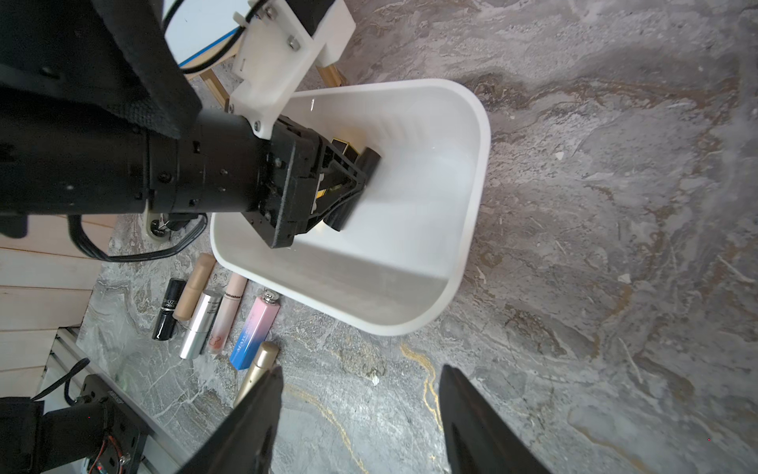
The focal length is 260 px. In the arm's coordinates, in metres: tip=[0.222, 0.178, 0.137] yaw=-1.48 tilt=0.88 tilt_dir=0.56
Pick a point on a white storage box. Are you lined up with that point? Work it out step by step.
White storage box: at (377, 273)
Spot straight below the gripper: (444, 350)
Offset right in the picture ≈ -0.055 m
Offset up in the picture ≈ 0.058 m
Picture right, in the arm's axes = (cos(yaw), sin(yaw)) = (cos(-1.48), sin(-1.48)) = (0.091, -0.996)
Picture up, in the arm's axes = (-sin(yaw), cos(yaw)) = (0.996, 0.091)
Move = offset right * picture right + offset up * picture up = -0.055 * (0.091, -0.996) + 0.058 * (0.996, 0.091) = (0.053, 0.060) m
New position = tip + move = (0.222, 0.178) + (0.053, 0.060) = (0.275, 0.238) m
Length of the move = sqrt(0.053^2 + 0.060^2) = 0.080 m
Lined up (within 0.02 m)? 0.080 >= 0.02, so no
